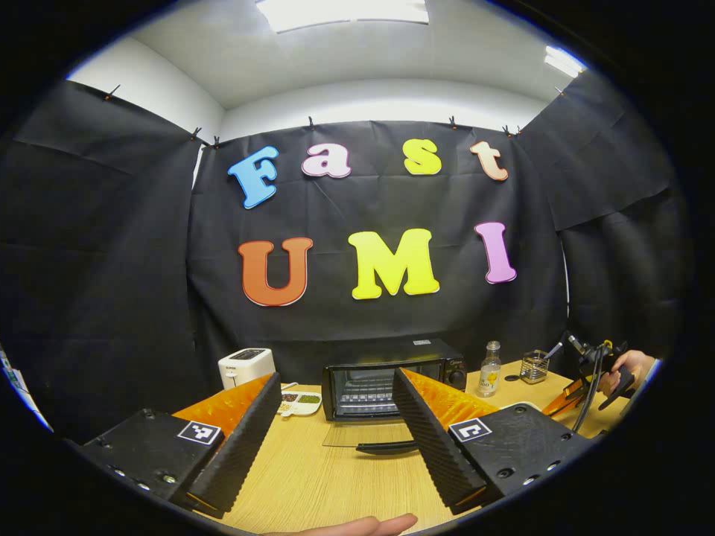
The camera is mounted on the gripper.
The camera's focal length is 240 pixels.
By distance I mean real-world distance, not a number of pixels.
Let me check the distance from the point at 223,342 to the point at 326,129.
About 117.5 cm.
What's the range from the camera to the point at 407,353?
About 52.5 cm.
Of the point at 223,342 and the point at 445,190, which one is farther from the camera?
The point at 445,190.
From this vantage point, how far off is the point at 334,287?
About 84.0 cm.
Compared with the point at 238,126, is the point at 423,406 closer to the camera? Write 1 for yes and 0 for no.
1
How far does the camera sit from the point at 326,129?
About 95.0 cm.
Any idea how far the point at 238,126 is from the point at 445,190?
About 156.9 cm.
